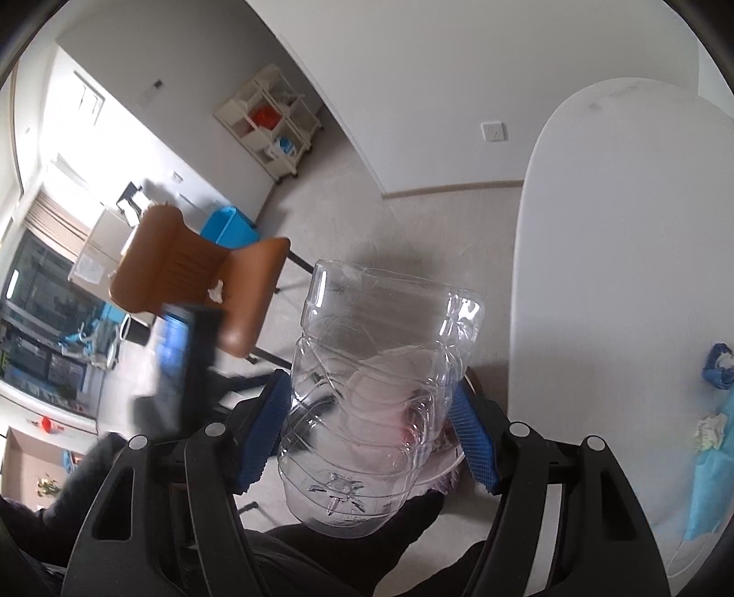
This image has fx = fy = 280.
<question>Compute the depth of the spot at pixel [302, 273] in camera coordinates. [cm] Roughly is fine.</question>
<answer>around 155cm</answer>
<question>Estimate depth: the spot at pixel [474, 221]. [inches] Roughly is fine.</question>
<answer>around 47in</answer>
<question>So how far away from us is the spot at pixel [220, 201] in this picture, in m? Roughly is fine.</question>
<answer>around 1.81m</answer>
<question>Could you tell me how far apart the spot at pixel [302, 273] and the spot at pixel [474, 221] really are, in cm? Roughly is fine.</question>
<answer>around 94cm</answer>
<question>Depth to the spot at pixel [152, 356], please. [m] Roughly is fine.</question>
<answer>around 2.15m</answer>
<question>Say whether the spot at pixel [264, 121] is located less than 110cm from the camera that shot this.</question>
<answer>no</answer>
